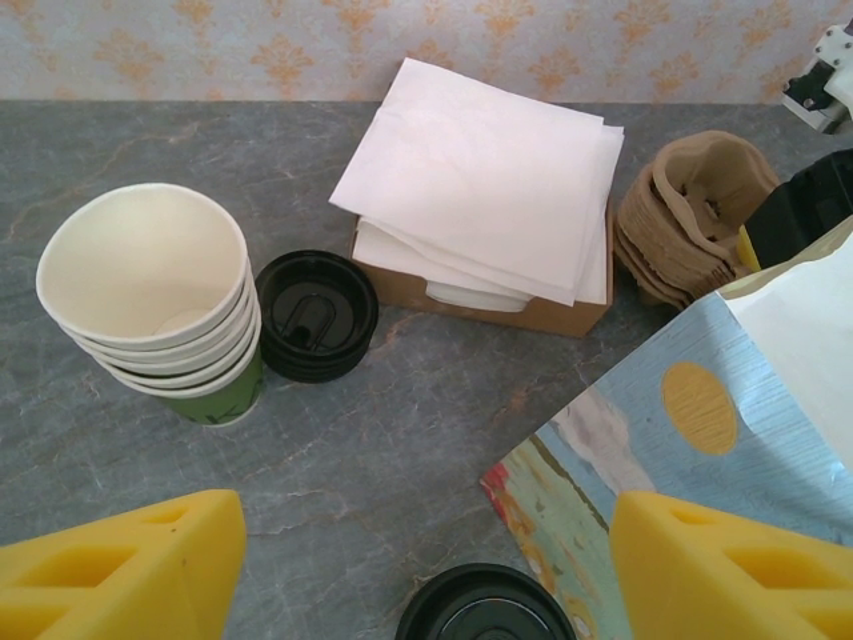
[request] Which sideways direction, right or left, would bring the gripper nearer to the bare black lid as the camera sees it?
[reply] left
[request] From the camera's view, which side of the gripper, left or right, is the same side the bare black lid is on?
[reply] left
